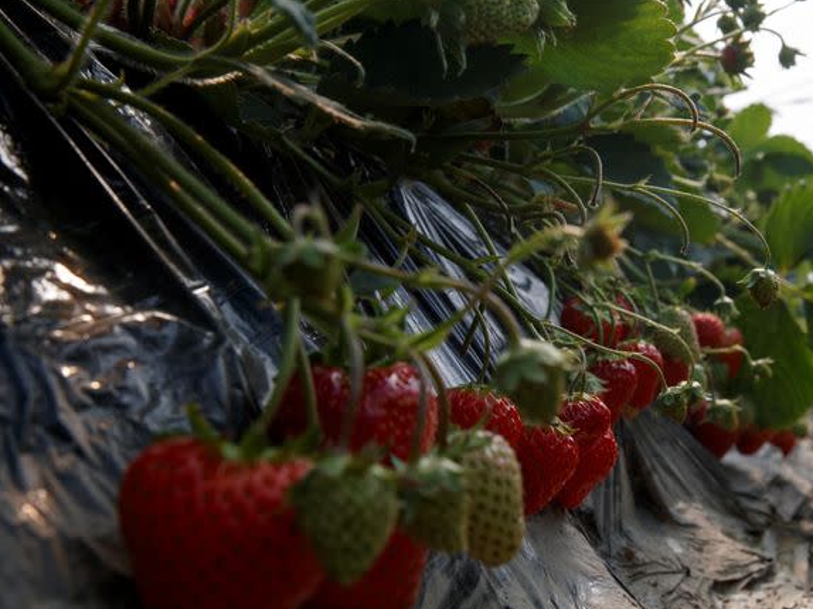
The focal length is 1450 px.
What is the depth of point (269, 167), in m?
0.499
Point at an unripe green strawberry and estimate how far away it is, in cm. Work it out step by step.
Position in the image: (492, 496)
Edges: (483, 431), (500, 564)
Apparent size = √((500 - 483)² + (564 - 431)²) = 134 px
Real size ≈ 3.2 cm
Distance from the camera = focal length × real size / apparent size = 1450 × 3.2 / 134 = 34.6 cm
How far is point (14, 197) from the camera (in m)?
0.385
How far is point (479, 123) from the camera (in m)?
0.527
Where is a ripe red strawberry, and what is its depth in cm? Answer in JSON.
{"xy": [214, 545], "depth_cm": 30.8}
